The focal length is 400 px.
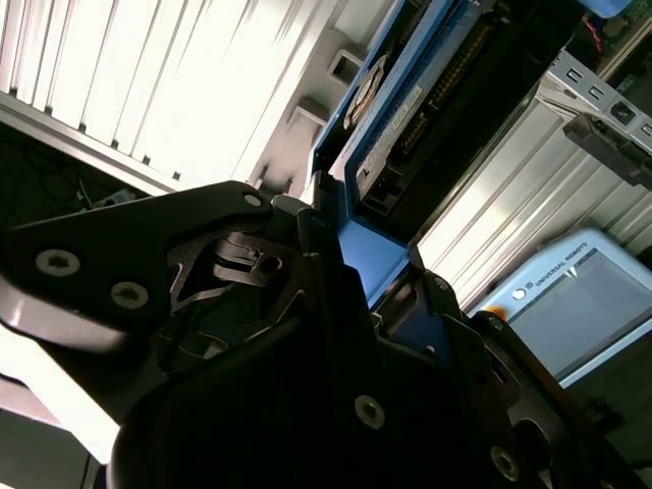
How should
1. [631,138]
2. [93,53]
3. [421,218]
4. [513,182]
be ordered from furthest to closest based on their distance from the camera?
[513,182]
[93,53]
[631,138]
[421,218]

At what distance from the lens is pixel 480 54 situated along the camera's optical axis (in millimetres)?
111

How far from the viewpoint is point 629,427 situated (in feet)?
6.461

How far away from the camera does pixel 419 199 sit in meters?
0.130

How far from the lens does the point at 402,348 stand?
9.2 cm

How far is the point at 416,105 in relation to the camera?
0.408 ft

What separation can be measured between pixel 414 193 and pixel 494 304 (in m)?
0.477

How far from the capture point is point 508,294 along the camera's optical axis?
1.776 feet

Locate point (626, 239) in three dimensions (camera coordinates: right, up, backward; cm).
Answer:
(40.5, 0.3, -53.7)

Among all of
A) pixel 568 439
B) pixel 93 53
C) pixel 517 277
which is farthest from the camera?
pixel 517 277

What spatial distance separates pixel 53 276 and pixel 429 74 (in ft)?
0.364

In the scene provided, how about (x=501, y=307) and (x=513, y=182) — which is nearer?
(x=513, y=182)

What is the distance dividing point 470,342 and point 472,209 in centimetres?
45.0

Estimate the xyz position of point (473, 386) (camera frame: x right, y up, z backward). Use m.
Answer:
(0.032, -0.031, -0.085)

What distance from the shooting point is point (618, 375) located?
5.918 feet

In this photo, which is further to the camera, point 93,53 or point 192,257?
point 93,53

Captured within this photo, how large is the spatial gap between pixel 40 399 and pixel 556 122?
1.741 feet

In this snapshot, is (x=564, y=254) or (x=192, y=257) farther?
(x=564, y=254)

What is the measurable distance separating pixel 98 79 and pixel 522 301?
59.1 centimetres

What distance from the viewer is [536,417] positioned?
10.1cm

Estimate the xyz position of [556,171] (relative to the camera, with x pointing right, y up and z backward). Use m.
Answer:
(0.284, 0.087, -0.490)

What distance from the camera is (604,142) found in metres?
0.317
